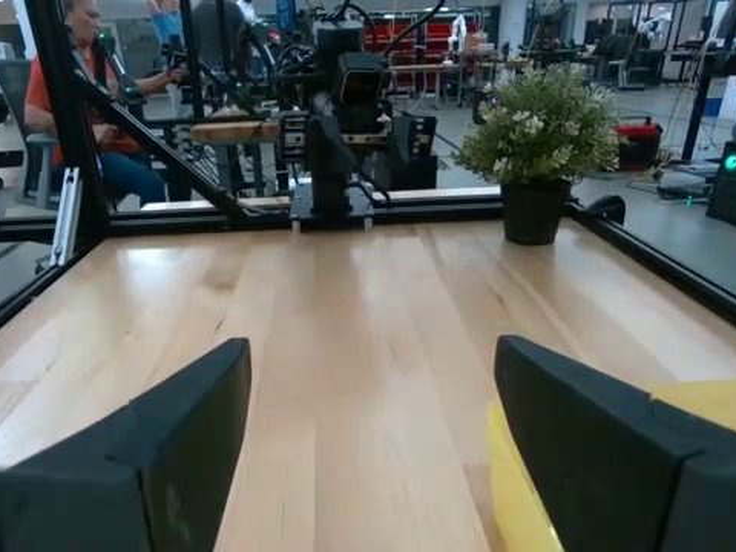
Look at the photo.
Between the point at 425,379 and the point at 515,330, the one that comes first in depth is the point at 425,379.
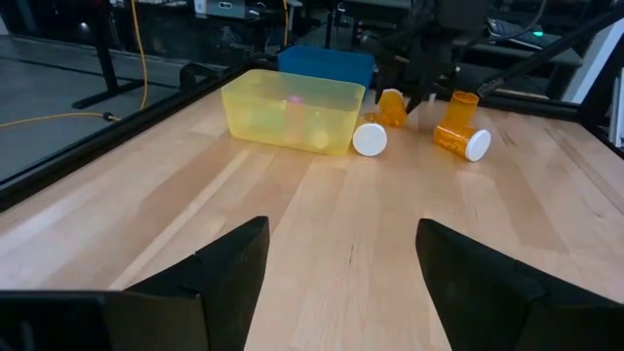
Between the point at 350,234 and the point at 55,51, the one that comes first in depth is the point at 350,234.
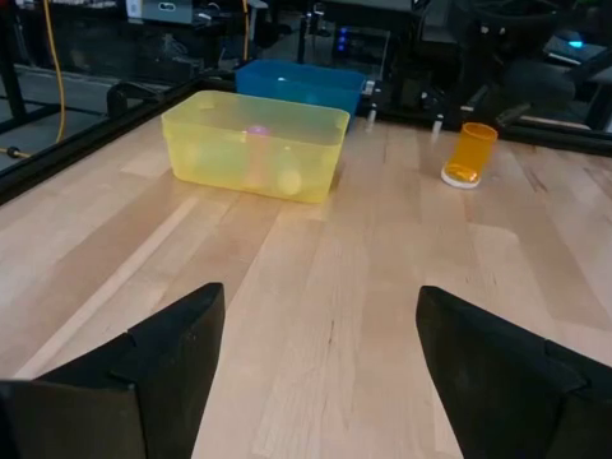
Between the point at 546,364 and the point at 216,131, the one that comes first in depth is the point at 546,364.
